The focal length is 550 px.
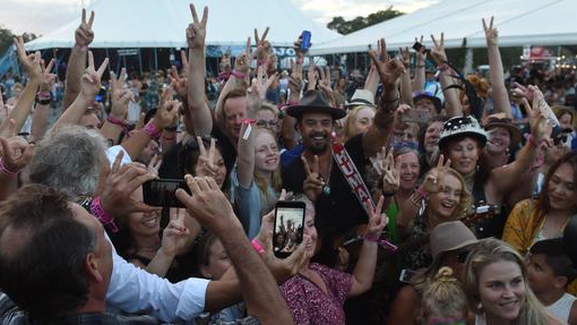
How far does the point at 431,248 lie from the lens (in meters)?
2.79

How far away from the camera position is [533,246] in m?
2.73

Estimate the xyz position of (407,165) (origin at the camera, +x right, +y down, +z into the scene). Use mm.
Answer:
(759, 21, 3465)

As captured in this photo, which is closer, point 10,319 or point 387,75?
point 10,319

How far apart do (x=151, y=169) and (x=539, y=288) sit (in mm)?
2001

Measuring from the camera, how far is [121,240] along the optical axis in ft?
8.09

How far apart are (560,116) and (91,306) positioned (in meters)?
5.89

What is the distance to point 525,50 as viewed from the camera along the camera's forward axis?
26.3 meters

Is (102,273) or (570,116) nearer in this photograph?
(102,273)

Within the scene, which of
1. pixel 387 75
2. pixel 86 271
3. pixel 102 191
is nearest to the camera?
pixel 86 271

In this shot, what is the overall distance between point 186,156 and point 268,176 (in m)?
0.52

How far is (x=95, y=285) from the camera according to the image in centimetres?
142

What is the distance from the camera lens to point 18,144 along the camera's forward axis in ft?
8.84

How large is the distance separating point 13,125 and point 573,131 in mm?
5550

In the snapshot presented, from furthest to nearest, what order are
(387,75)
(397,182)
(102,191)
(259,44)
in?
(259,44), (387,75), (397,182), (102,191)

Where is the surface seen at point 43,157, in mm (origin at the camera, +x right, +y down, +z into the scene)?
(-970, -18, 2191)

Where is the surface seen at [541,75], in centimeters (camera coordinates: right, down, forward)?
(906, -312, 1944)

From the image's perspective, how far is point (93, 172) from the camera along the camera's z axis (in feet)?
7.24

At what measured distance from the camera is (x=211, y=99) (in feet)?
81.6

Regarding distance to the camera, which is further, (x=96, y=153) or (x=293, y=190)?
(x=293, y=190)

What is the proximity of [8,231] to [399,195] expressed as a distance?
2519 millimetres

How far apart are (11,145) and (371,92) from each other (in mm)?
4435

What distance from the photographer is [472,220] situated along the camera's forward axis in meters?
3.25
